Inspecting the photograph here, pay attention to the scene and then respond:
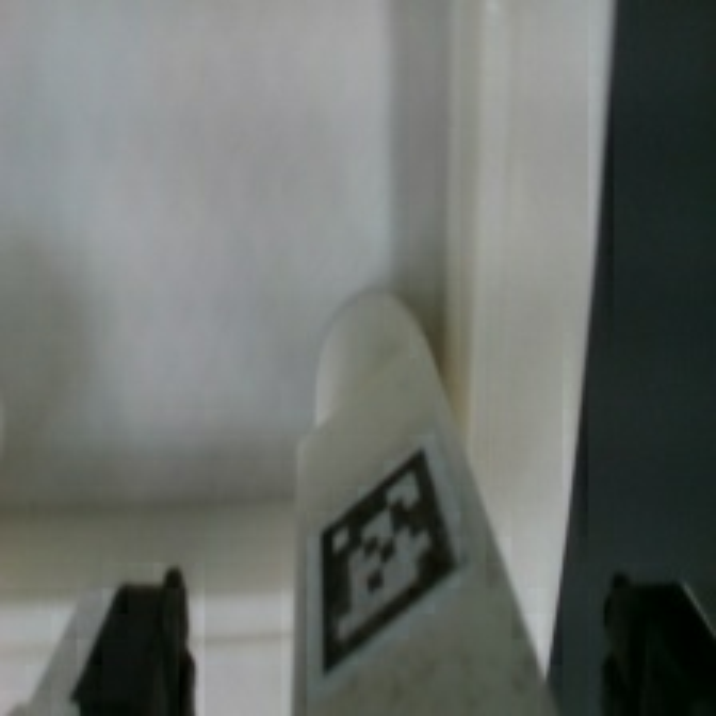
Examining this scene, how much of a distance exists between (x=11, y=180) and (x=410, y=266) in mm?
101

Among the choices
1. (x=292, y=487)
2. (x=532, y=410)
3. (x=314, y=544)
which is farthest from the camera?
(x=292, y=487)

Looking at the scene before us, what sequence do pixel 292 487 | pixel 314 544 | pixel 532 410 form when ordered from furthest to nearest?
pixel 292 487 → pixel 532 410 → pixel 314 544

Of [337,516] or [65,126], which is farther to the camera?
[65,126]

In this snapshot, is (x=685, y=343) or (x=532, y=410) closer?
(x=532, y=410)

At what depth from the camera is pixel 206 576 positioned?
12.9 cm

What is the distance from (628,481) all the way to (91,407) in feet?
0.526

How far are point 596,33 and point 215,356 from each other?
10.2cm

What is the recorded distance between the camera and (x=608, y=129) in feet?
0.451

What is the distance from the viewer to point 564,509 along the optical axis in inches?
4.99

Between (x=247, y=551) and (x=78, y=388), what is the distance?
0.052 m

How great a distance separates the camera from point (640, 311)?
14.9 centimetres

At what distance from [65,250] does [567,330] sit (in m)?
0.124

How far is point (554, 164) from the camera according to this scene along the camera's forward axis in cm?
10.9

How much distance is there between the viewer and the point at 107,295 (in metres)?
0.132

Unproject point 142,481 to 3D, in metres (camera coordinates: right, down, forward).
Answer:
(-0.063, 0.021, 0.144)

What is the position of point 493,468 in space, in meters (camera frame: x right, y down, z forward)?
(0.032, 0.016, 0.123)

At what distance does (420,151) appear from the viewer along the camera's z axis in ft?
0.435

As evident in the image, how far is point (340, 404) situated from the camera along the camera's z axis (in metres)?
0.115

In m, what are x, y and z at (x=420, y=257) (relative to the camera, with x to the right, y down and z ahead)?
(0.016, -0.015, 0.138)

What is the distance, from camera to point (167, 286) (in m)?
0.133

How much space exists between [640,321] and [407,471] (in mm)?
98
